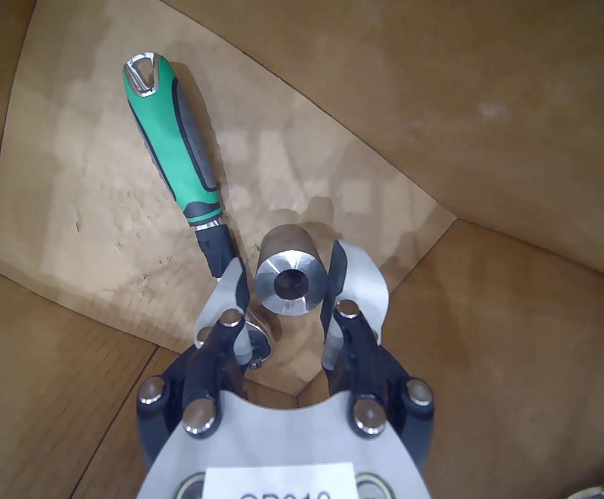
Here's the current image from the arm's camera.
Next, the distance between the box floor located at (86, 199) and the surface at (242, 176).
It comes to 4.1 inches.
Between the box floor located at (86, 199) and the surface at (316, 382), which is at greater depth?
The surface at (316, 382), I'd say.
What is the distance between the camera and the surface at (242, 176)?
Somewhere near 5.8 inches.
